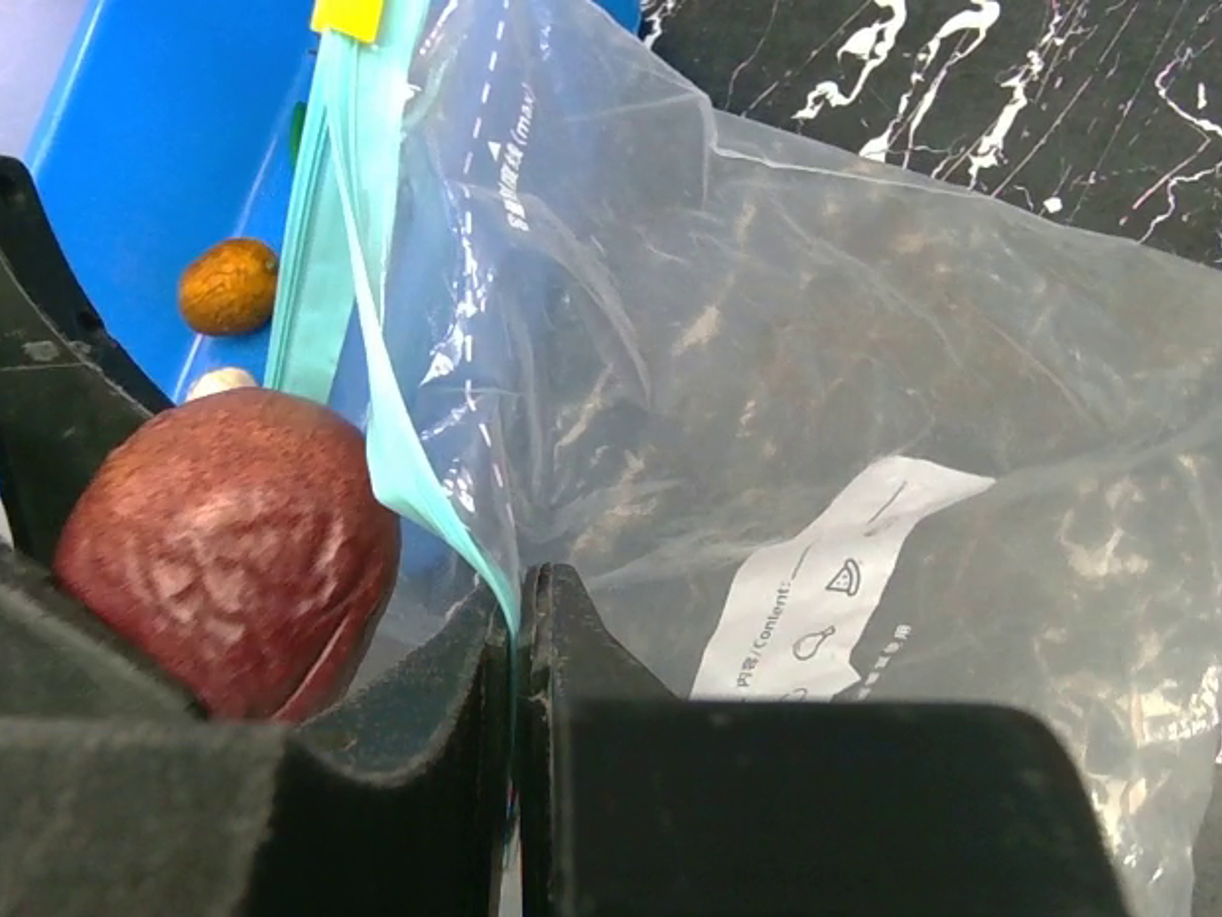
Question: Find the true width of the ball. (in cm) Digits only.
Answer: 5.4

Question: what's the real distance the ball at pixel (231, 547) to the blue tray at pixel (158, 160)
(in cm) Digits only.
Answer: 46.5

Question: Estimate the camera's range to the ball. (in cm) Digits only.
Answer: 13.7

